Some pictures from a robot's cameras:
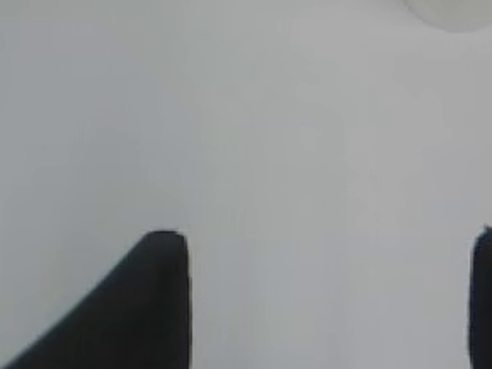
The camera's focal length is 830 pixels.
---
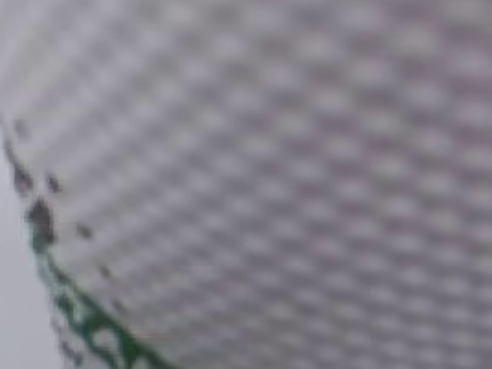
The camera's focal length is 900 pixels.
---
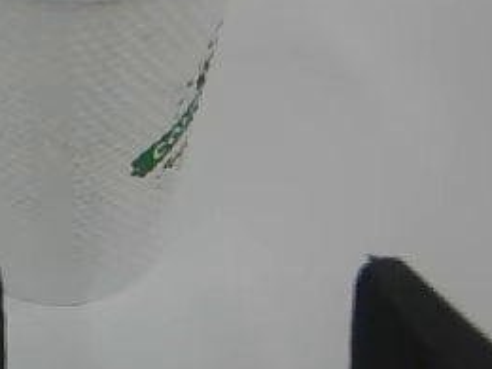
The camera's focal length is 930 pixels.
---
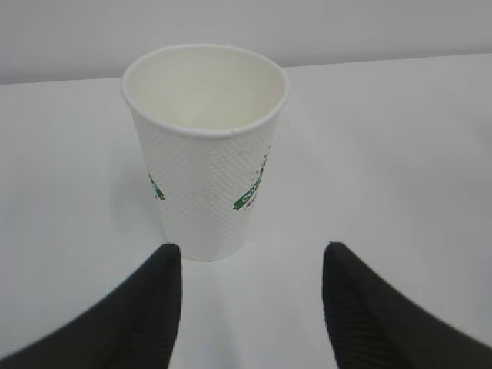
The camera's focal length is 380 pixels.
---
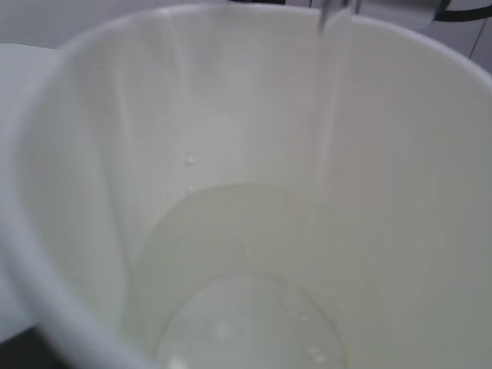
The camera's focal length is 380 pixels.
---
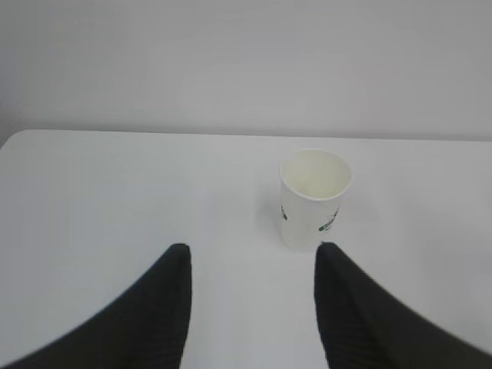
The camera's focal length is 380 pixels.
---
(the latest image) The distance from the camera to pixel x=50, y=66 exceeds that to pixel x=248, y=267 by 146 mm.
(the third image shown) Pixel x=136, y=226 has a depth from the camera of 235 mm.
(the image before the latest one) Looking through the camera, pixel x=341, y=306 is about 154 mm away.
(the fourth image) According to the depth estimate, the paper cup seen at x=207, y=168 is 177 mm from the camera.
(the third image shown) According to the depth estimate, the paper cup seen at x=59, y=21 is 160 mm from the camera.
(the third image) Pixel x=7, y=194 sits 210 mm from the camera.
